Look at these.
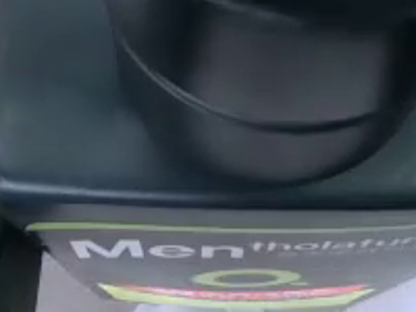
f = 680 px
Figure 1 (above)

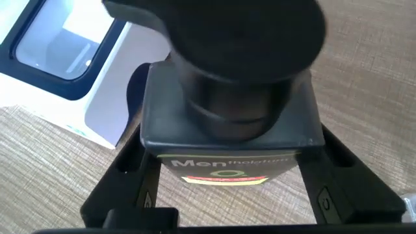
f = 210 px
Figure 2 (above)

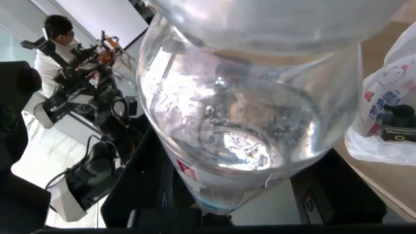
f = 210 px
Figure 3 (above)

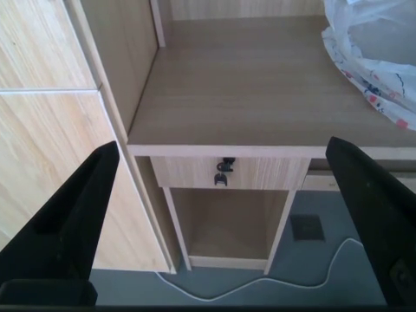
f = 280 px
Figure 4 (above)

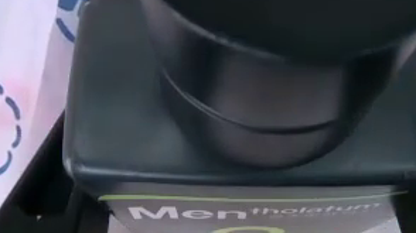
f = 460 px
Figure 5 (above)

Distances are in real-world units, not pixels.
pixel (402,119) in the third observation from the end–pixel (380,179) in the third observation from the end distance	6.0 inches.
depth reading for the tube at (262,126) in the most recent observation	2.2 inches.
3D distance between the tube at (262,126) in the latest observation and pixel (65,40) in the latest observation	4.7 inches.
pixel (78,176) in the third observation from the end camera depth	21.7 inches.
